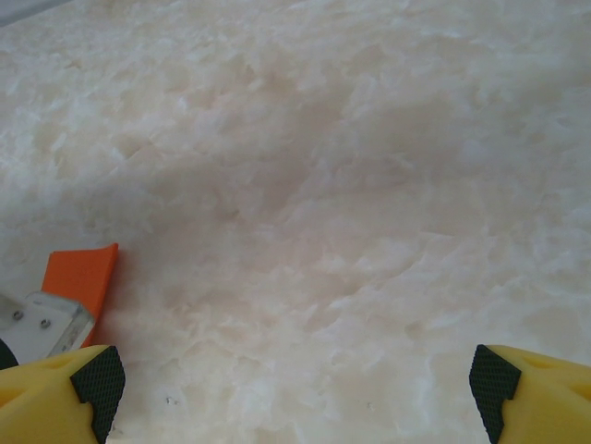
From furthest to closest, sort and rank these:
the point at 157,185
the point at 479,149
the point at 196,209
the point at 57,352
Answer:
1. the point at 157,185
2. the point at 196,209
3. the point at 479,149
4. the point at 57,352

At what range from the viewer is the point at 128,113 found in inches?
15.14

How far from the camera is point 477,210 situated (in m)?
0.255

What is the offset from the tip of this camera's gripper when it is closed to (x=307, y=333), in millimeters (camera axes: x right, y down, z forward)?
(8, 43, 171)

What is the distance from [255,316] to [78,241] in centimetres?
20.4

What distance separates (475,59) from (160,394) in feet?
1.198

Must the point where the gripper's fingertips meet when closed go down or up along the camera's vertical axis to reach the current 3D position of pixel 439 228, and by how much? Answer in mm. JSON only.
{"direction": "up", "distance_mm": 34}

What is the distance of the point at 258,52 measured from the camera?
0.357 m

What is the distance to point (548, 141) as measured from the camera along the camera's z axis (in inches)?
10.02

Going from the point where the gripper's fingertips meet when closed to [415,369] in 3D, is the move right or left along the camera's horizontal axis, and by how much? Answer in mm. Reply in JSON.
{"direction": "right", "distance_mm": 78}

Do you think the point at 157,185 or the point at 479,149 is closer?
the point at 479,149

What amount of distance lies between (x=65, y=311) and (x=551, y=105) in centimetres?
36.4

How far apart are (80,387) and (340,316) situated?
20.2 centimetres

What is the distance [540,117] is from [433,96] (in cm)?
7.7

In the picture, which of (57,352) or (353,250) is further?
(353,250)

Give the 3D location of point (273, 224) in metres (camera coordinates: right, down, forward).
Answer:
(-0.018, -0.001, 0.298)

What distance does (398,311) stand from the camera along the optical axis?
0.824 ft

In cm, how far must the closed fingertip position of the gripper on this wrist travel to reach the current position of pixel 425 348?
17.5

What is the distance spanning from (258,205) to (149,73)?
215mm

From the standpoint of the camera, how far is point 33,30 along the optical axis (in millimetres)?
483

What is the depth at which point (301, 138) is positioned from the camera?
31.4cm

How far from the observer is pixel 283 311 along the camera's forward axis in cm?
27.4

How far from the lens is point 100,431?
3.35 inches

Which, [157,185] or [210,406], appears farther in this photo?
[157,185]

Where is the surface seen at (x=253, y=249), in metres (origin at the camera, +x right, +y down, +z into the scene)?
(-0.034, 0.019, 0.296)

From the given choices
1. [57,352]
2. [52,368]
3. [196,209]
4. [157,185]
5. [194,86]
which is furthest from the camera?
[194,86]

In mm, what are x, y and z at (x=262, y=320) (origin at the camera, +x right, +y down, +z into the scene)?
(-25, 72, 277)
